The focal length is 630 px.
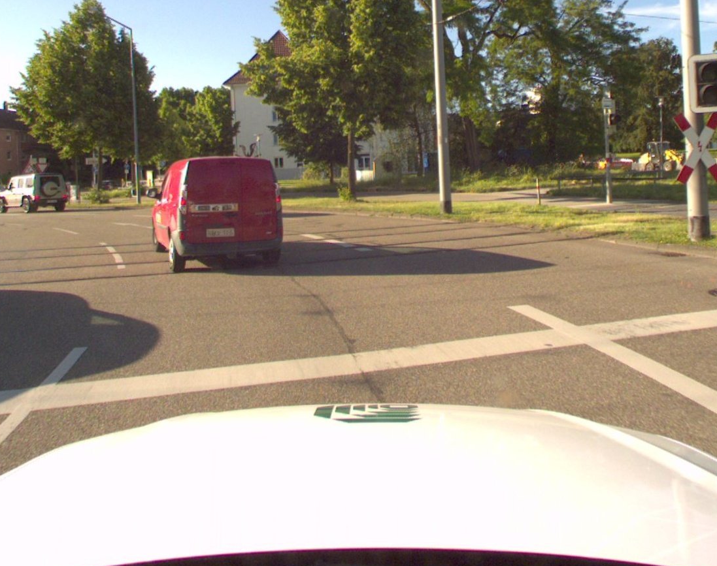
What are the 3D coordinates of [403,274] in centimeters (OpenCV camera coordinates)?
(64, -14, 902)

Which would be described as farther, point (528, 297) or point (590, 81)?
point (590, 81)

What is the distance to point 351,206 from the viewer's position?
2247cm

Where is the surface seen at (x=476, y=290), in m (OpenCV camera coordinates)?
(1.41, 0.07, 7.70)

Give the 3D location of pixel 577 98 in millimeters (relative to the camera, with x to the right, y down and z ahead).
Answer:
(12300, -10182, 34276)

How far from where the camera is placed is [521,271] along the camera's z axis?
350 inches

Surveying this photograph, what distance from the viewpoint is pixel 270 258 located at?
10.4 metres

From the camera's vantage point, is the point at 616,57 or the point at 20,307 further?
the point at 616,57

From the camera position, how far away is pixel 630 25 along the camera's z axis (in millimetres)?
36073

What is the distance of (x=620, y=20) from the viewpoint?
119 ft

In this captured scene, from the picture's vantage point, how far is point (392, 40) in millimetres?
22230

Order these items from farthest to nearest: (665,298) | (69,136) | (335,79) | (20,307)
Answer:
(69,136) → (335,79) → (20,307) → (665,298)

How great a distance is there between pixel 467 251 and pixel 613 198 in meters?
12.2

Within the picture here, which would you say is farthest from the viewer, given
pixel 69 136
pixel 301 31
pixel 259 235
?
pixel 69 136

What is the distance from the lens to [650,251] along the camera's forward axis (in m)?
10.5

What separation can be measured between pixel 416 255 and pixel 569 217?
24.2ft

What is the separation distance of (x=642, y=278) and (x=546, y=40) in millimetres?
28617

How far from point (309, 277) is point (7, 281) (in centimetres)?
450

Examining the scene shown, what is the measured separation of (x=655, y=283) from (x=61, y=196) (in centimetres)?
3077

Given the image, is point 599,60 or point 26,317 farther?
point 599,60

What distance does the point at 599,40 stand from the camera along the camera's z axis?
33.4m

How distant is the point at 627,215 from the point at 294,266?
944 cm

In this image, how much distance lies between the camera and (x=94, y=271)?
9987mm
